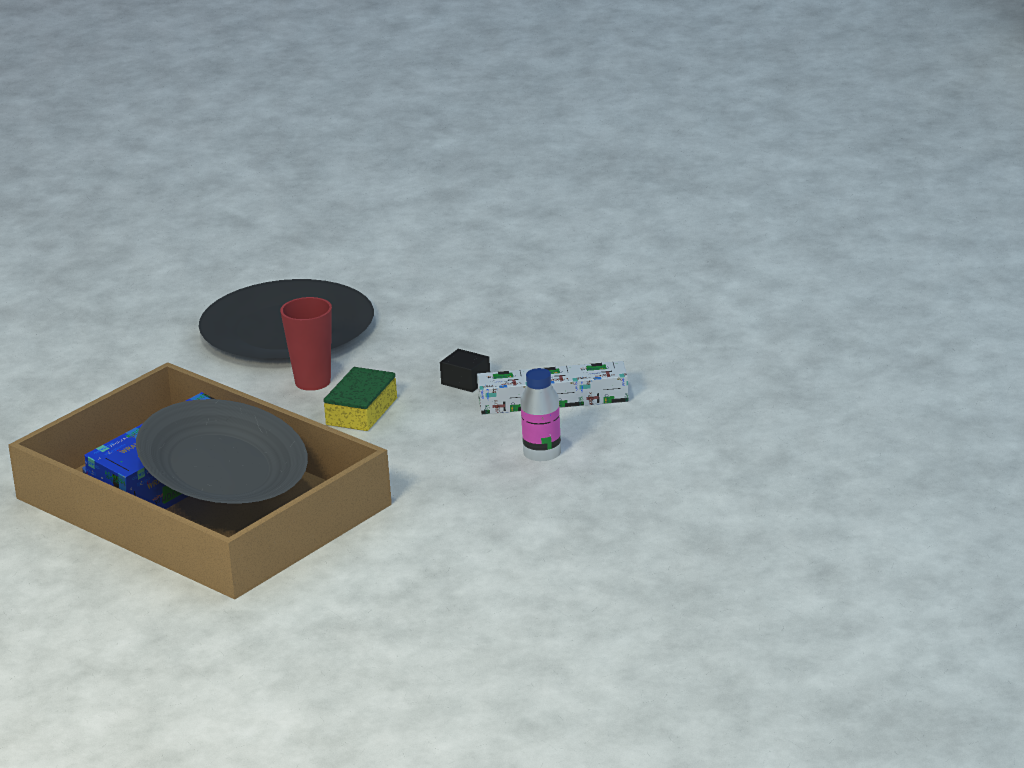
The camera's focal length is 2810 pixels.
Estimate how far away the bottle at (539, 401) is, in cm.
351.2
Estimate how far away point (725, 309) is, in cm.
375.2
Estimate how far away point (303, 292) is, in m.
3.836
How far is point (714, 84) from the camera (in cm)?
444.8
